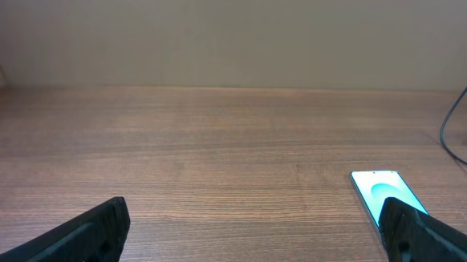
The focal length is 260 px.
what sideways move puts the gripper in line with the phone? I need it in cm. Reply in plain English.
From here, 16.3 cm to the right.
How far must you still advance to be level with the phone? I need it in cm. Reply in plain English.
About 20.1 cm.
